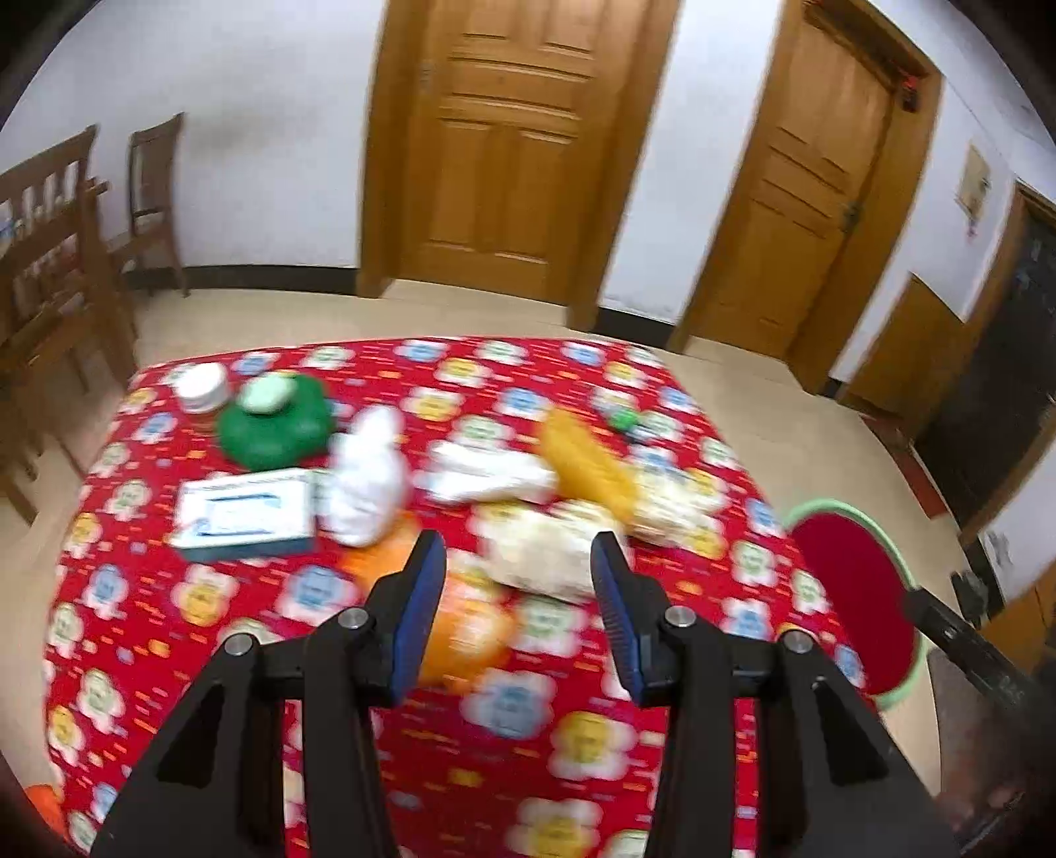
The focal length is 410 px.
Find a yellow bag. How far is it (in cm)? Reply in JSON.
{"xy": [588, 454], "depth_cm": 22.3}
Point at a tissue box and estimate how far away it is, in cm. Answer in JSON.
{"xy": [248, 515], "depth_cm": 18.9}
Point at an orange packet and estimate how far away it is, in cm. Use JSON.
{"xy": [461, 627], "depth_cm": 17.2}
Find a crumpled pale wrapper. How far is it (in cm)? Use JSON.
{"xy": [540, 548], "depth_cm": 18.9}
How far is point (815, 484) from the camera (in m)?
1.232
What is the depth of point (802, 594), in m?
0.232
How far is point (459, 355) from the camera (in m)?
0.361
